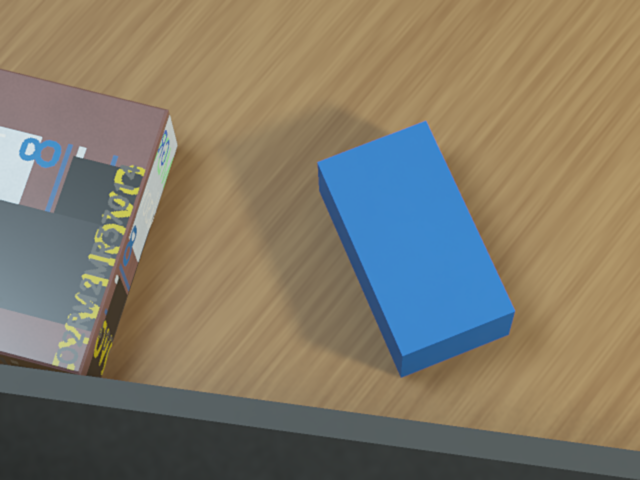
> Distance, point [32, 294] to point [6, 458]? (Unit: inches) Digits only.
2.1
> how about the block located at [414, 249], is it farther than 32 in from the camera
Reply YES or NO.
NO
> How far from the camera would you say point [142, 114] is? (Unit: inches) Digits only.
21.4
> Measure the block located at [414, 249] to point [382, 179], straight line. (Unit: inches) Digits only.
1.0
> How far does the camera sit from point [422, 196]? (Unit: inches) Digits only.
21.2
> is point [6, 458] further away than 10 in from cam
Reply YES or NO.
YES
